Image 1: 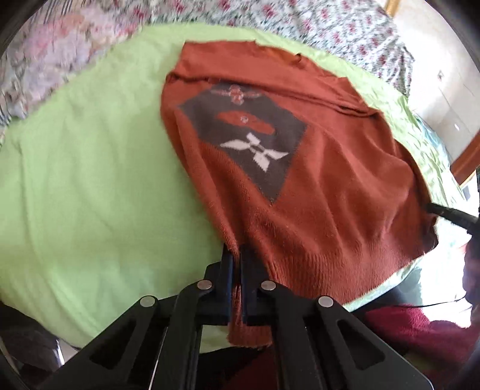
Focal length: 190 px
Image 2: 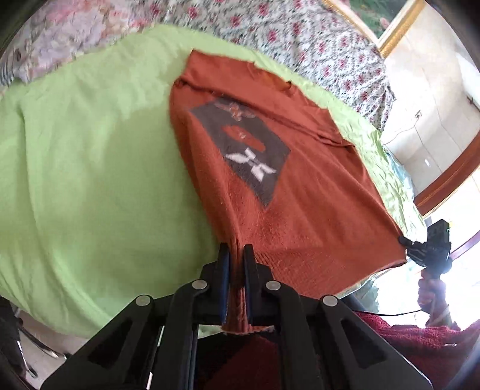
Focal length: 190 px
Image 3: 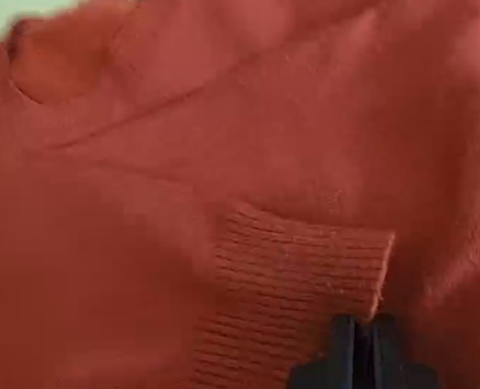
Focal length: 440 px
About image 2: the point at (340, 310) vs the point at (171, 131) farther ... point at (171, 131)
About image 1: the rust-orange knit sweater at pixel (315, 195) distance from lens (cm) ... 16.8
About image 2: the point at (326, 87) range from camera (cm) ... 65.9
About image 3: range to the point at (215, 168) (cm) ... 15.5
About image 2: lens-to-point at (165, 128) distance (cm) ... 23.4
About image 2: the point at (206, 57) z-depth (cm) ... 35.4
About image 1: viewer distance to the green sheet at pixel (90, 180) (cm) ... 16.6
